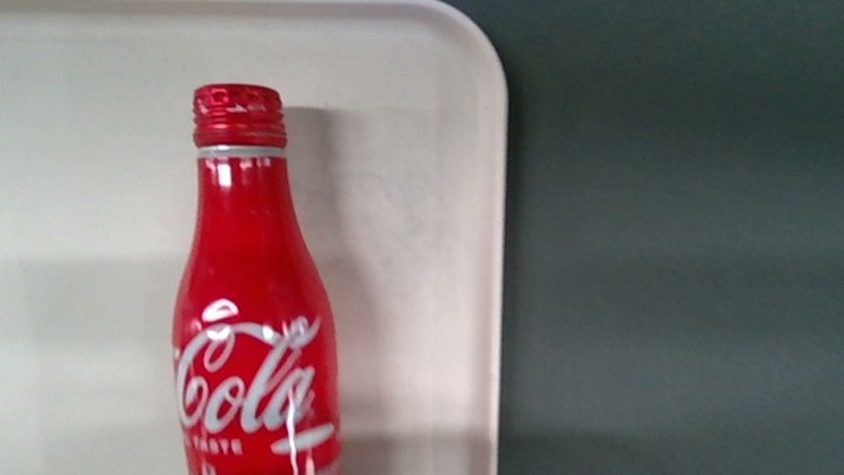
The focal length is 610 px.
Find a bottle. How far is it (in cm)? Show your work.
Location: (258, 372)
Edges: (174, 376), (335, 365)
Apparent span = √((335 − 174)² + (376 − 365)²) = 161 px
Physical span ≈ 4.8 cm
Depth = focal length × physical span / apparent span = 610 × 4.8 / 161 = 18.2 cm
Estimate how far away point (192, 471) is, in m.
0.187
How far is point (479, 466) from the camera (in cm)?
23.5
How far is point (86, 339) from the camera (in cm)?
22.9
